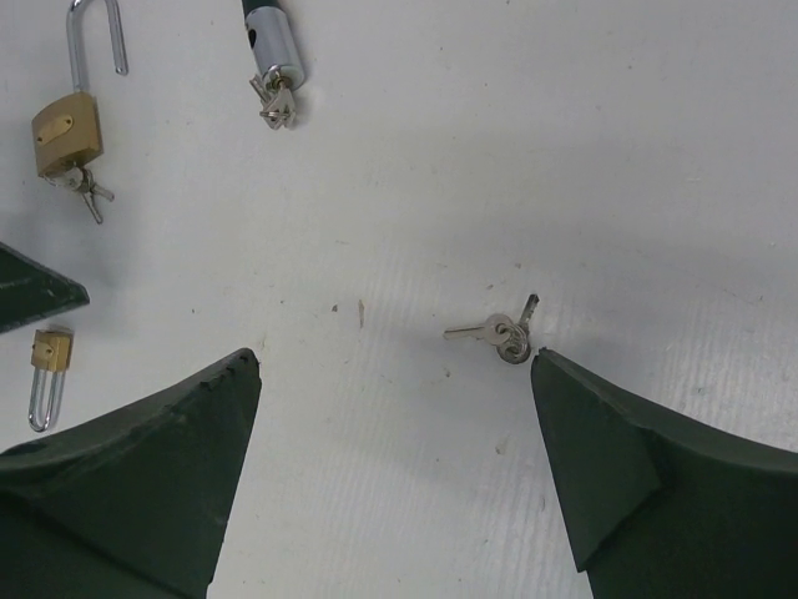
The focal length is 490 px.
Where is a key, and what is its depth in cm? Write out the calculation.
Pixel: (494, 331)
Edges: (447, 330), (510, 330)
Span in the image = 510 - 447 = 63 px
True span ≈ 3.1 cm
Depth = focal length × true span / span in the image = 490 × 3.1 / 63 = 24.1 cm
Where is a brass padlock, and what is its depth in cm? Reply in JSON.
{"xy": [67, 142], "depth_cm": 34.0}
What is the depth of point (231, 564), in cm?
28.4
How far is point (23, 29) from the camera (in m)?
0.391
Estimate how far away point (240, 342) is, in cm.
29.0
